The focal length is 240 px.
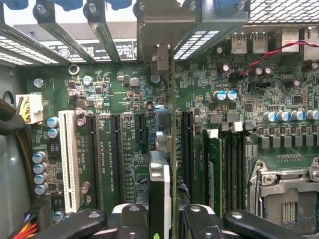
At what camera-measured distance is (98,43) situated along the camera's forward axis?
0.139m

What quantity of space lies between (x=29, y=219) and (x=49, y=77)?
11.6cm

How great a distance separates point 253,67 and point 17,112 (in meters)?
0.193

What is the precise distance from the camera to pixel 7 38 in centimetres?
10.9

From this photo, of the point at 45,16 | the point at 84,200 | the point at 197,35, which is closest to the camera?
the point at 45,16

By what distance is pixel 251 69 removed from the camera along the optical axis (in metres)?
0.207

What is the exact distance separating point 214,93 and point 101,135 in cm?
10.6

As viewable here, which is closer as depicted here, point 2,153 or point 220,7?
point 220,7

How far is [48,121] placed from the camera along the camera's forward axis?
194 millimetres

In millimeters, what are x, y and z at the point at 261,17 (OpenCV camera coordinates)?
(69, -69, 161)

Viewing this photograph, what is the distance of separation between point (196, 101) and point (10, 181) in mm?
165

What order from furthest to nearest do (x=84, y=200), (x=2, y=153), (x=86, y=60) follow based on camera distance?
1. (x=84, y=200)
2. (x=86, y=60)
3. (x=2, y=153)

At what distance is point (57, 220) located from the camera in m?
0.200

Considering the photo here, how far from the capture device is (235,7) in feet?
0.324

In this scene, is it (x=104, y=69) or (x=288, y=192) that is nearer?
(x=104, y=69)

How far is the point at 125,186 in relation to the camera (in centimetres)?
21.1

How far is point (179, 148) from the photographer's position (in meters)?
0.211

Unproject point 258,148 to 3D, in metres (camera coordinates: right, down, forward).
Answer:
(0.091, 0.027, 0.220)

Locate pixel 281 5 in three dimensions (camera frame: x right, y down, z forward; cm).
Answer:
(7.0, -6.6, 13.8)

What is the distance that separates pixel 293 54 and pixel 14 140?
23.8cm

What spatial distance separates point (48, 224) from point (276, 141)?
0.210 metres

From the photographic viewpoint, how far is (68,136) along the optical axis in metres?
0.192

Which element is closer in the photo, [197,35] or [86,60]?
[197,35]
